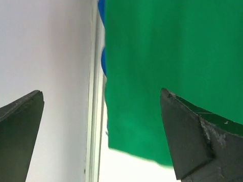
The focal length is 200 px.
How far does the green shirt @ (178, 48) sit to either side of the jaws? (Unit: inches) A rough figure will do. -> Right by 3 inches.
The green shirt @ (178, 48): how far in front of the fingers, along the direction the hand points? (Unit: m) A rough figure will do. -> ~0.06 metres.
